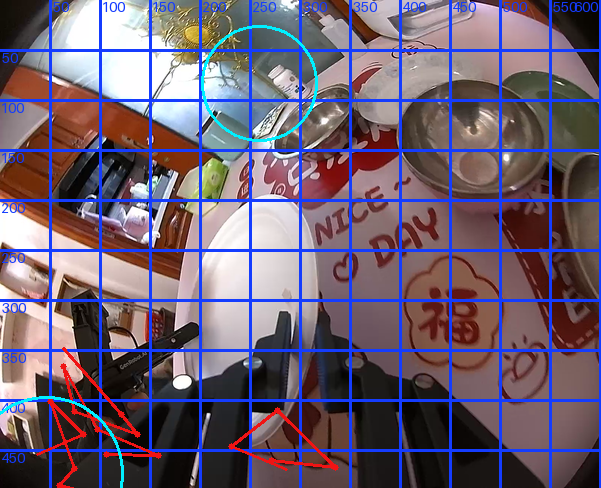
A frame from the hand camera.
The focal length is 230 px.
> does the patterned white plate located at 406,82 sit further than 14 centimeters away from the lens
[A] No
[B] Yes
[B]
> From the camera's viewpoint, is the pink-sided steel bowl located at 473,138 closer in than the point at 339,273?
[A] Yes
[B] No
[A]
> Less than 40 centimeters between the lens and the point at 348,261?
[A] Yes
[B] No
[A]
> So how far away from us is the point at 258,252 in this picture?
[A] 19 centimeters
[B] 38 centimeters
[A]
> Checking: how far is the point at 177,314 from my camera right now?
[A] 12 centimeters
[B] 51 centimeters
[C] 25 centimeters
[B]
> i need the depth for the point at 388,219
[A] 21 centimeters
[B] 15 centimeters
[A]
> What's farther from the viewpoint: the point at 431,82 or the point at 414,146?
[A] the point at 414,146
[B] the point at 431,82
[B]
